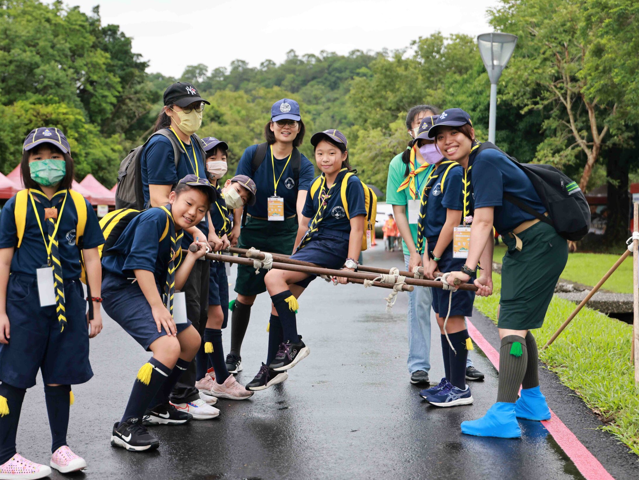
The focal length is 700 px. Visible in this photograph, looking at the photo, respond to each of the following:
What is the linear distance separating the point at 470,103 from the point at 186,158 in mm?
29977

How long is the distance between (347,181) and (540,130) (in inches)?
1090

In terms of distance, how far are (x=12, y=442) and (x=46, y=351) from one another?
517mm

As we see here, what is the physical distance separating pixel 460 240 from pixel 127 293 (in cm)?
225

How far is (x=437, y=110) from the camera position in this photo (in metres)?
6.34

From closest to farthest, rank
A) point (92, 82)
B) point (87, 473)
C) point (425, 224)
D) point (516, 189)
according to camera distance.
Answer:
1. point (87, 473)
2. point (516, 189)
3. point (425, 224)
4. point (92, 82)

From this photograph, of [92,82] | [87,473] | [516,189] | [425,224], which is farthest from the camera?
[92,82]

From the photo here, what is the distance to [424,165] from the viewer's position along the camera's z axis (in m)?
5.91

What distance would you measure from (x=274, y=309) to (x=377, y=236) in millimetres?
53301

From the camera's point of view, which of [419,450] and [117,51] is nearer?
[419,450]

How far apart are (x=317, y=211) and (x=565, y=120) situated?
27651 millimetres

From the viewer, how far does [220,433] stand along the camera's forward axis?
181 inches

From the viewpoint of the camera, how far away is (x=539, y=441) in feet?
14.6

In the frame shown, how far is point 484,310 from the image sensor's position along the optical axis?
35.9 ft

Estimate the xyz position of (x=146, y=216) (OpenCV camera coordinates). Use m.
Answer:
(-1.03, -0.14, 4.14)

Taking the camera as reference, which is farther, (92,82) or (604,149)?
(92,82)

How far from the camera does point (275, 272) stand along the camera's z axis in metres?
5.28

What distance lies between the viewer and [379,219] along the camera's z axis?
4841 centimetres

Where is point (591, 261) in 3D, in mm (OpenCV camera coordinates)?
(8616, 670, 22424)

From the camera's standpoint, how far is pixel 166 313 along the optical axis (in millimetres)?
4154

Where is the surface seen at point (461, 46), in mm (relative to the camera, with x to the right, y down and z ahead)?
(10383, -14078, 51332)

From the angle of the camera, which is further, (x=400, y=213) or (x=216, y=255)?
(x=400, y=213)

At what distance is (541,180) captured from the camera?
4.59m
